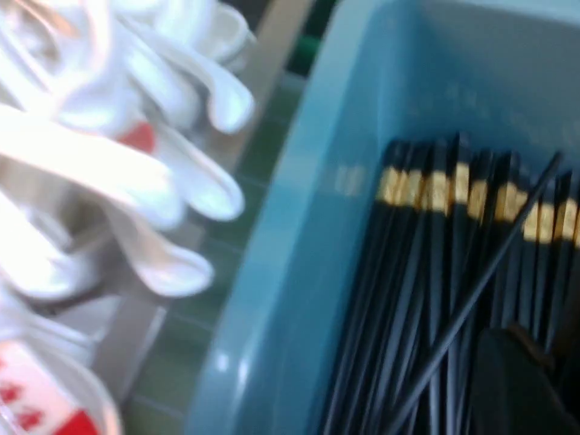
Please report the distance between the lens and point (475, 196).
around 26.4 cm
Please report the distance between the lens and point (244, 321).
around 17.0 cm
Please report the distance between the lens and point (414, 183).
around 27.2 cm
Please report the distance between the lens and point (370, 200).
around 27.1 cm
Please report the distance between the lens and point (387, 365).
around 23.4 cm
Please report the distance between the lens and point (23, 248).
around 14.6 cm
